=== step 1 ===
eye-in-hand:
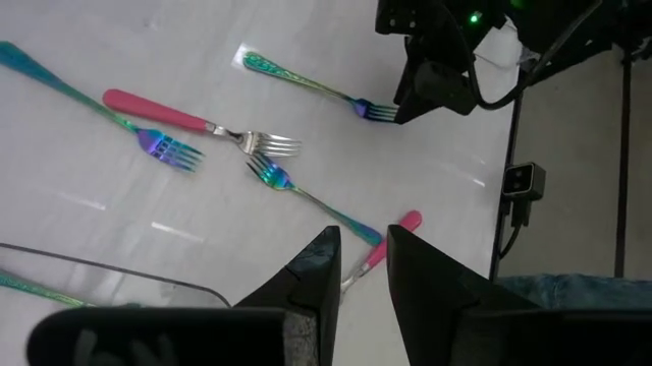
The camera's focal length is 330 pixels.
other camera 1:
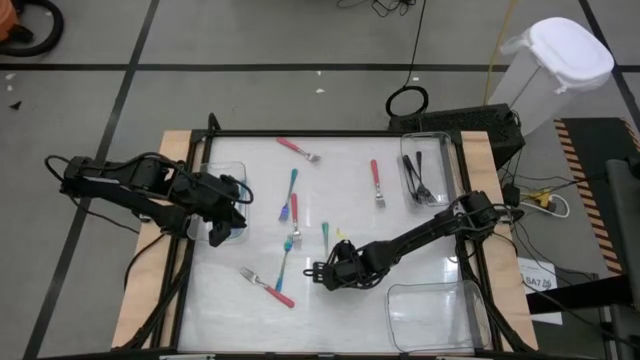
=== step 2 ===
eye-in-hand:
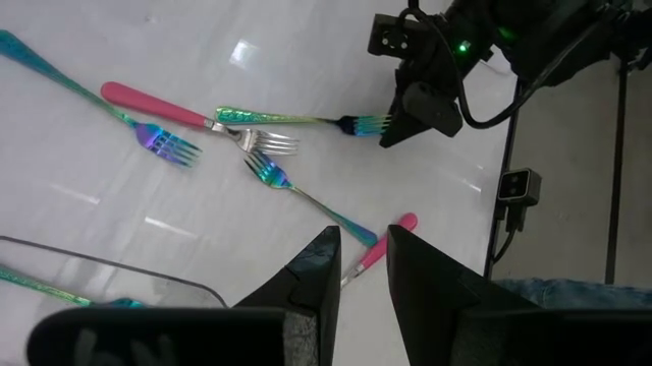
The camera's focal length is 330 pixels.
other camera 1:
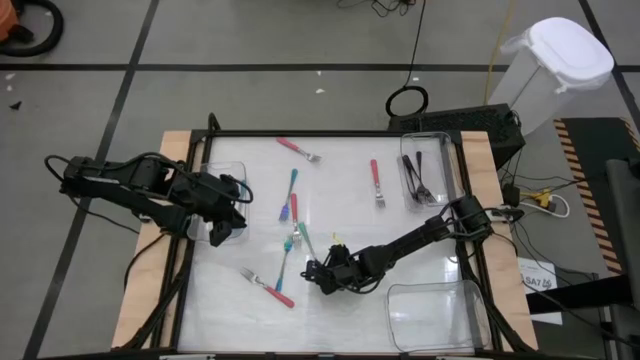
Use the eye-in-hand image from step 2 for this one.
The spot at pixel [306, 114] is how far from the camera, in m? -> 0.387 m
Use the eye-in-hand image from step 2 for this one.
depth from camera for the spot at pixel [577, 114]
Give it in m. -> 1.983 m
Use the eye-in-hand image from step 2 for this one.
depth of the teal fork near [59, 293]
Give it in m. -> 0.270 m
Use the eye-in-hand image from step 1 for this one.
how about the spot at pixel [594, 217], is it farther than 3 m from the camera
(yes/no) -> No
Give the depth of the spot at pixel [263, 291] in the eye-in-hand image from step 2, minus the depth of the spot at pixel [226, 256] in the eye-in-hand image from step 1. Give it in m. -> -0.261 m
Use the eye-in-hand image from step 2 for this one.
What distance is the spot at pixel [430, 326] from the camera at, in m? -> 0.068 m
